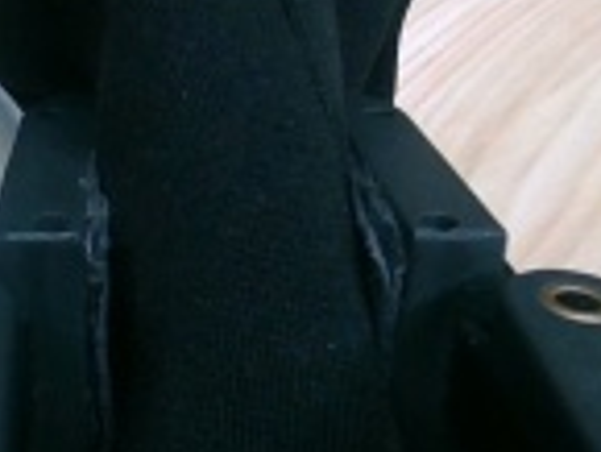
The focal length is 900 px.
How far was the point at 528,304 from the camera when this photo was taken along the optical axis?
0.08 m

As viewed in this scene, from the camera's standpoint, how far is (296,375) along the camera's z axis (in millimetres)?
87

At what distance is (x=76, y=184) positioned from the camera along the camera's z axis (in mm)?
88

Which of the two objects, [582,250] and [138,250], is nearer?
[138,250]

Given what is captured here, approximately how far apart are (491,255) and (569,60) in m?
0.28

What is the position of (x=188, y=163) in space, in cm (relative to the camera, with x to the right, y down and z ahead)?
(-1.2, -0.6, 9.0)

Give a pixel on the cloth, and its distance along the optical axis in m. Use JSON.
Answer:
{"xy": [221, 304], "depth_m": 0.088}

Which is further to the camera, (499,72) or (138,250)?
(499,72)

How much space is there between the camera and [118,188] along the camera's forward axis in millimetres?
90

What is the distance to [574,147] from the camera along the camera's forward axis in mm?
337

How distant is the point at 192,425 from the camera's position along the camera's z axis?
8.7 cm

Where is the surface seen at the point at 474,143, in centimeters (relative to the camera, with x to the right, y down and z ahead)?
(5.9, -2.9, 32.7)

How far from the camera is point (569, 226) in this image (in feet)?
1.06

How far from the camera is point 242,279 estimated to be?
88 mm

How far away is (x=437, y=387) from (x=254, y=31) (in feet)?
0.13

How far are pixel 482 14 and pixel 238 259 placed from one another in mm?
285

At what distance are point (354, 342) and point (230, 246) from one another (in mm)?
15
